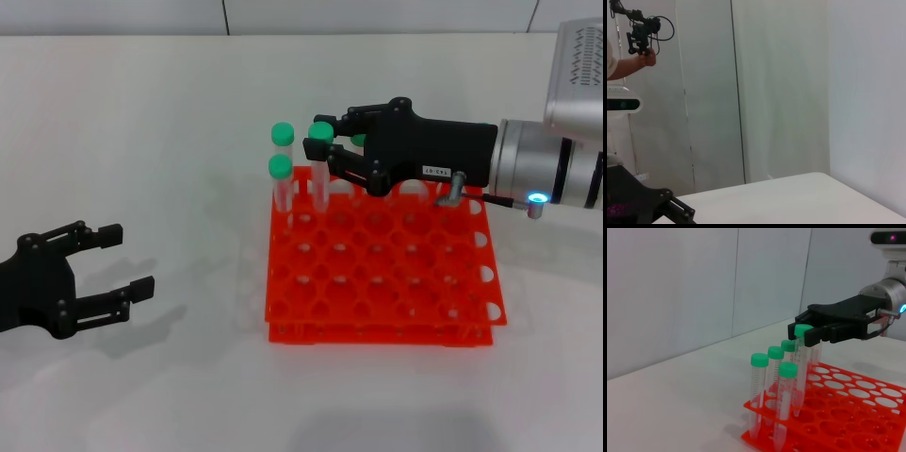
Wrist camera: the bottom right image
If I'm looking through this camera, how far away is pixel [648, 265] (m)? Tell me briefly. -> The range from the camera to pixel [648, 265] is 0.502 m.
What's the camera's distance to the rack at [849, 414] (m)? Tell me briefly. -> From the lens, the rack at [849, 414] is about 0.352 m away.
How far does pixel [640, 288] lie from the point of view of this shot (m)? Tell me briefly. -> Relative to the camera, pixel [640, 288] sits at a depth of 0.500 m.
